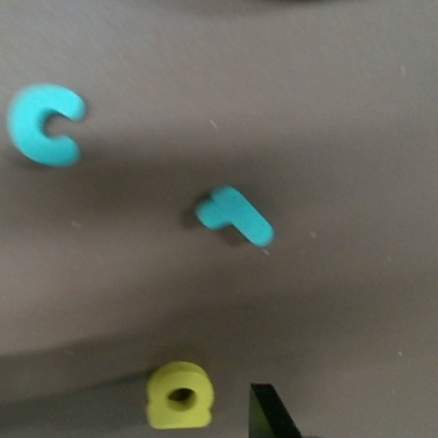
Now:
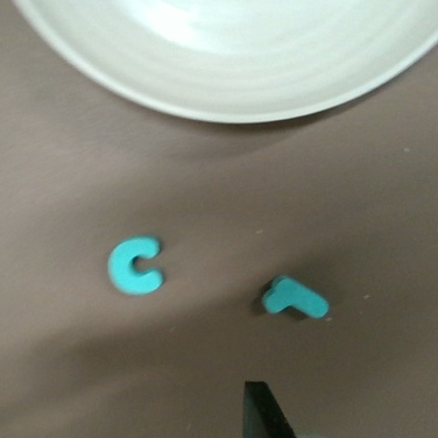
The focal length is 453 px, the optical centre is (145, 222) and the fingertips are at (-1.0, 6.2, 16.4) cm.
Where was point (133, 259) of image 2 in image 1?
[44, 114]
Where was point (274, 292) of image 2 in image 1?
[212, 203]
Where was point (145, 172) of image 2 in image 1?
[86, 0]
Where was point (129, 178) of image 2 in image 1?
[63, 2]
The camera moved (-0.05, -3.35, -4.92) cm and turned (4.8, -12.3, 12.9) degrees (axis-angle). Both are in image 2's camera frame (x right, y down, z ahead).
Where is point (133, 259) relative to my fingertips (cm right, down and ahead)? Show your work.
Match in image 1: (44, 114)
Lens distortion: small
With the camera's turn undone = (44, 114) rotated by (-4.8, 12.3, -12.9) degrees = (127, 169)
Shift in y = 169 - 259 = -90 px
Pixels from centre = 169 - 222 = -53 px
Depth = (focal length × move down - pixels from centre × move ahead) / shift = (453 × (-3.35) - (-53) × (-4.92)) / (-90) = (-1517.55 - 260.76) / (-90) = -1778.31 / (-90) = 19.8 cm
Right of the camera = (x - centre x) × depth / focal length = (133 - 145) × 19.8 / 453 = -0.5 cm
Down from the camera = (y - centre y) × depth / focal length = (259 - 222) × 19.8 / 453 = 1.6 cm
From the fingertips = (right, down, depth) - fingertips = (-0.5, 1.6, 19.8) - (-1.0, 6.2, 16.4) = (0.5, -4.6, 3.4) cm
If I closed now, would that point be between the fingertips? no
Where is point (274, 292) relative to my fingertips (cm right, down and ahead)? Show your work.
Match in image 1: (212, 203)
Lens distortion: small
With the camera's turn undone = (212, 203) rotated by (-4.8, 12.3, -12.9) degrees = (313, 214)
Shift in y = 214 - 292 = -78 px
Pixels from centre = 214 - 222 = -8 px
Depth = (focal length × move down - pixels from centre × move ahead) / shift = (453 × (-3.35) - (-8) × (-4.92)) / (-78) = (-1517.55 - 39.36) / (-78) = -1556.91 / (-78) = 20.0 cm
Right of the camera = (x - centre x) × depth / focal length = (274 - 145) × 20.0 / 453 = 5.7 cm
Down from the camera = (y - centre y) × depth / focal length = (292 - 222) × 20.0 / 453 = 3.1 cm
From the fingertips = (right, down, depth) - fingertips = (5.7, 3.1, 20.0) - (-1.0, 6.2, 16.4) = (6.7, -3.1, 3.6) cm
If I closed now, would that point be between the fingertips? no
